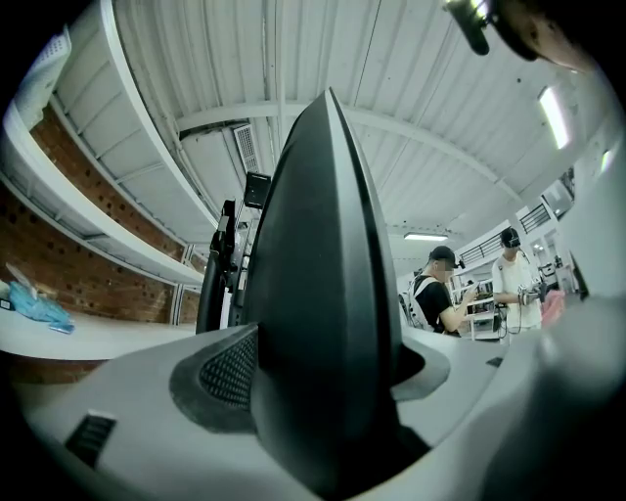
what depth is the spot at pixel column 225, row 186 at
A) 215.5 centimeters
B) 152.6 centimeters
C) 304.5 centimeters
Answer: B)
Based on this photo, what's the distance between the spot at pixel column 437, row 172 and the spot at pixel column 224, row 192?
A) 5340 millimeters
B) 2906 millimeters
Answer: B)
